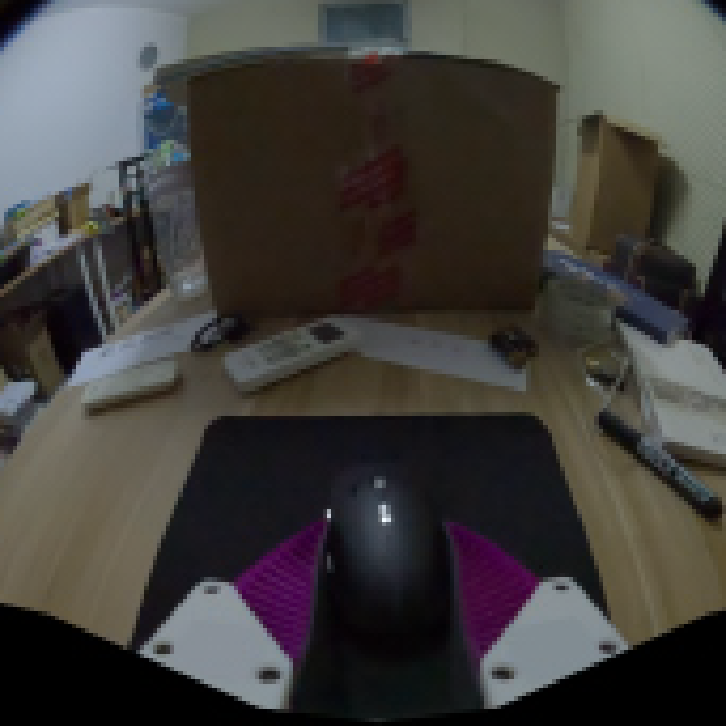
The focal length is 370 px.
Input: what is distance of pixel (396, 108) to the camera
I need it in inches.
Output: Estimated at 12.1in.
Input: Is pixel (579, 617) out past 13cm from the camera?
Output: no
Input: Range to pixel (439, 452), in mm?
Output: It's 242mm away.
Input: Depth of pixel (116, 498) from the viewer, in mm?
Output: Around 216mm.
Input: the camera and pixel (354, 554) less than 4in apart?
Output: no
